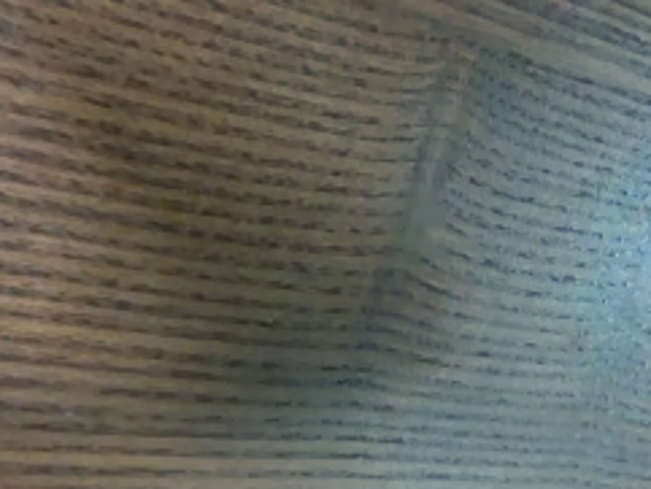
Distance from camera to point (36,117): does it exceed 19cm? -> nope
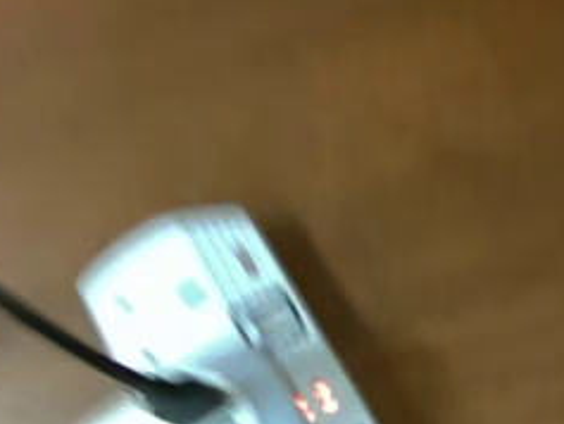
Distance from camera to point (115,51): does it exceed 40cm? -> nope
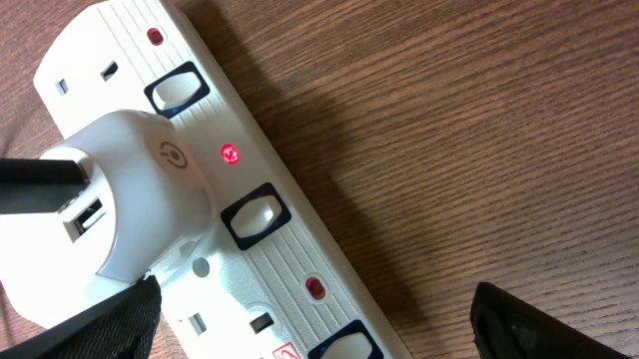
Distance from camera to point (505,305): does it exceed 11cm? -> nope
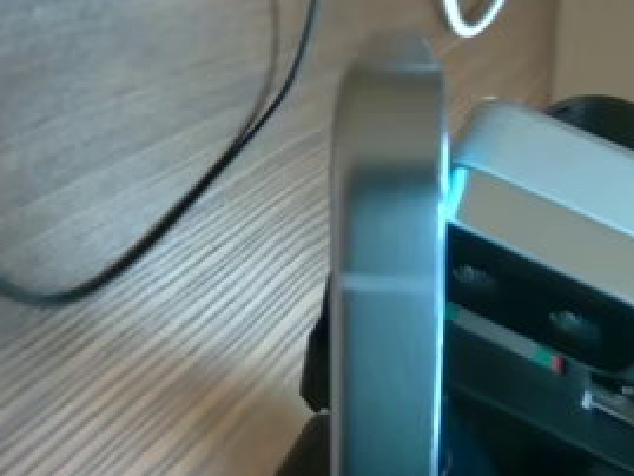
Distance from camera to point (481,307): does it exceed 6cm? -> yep
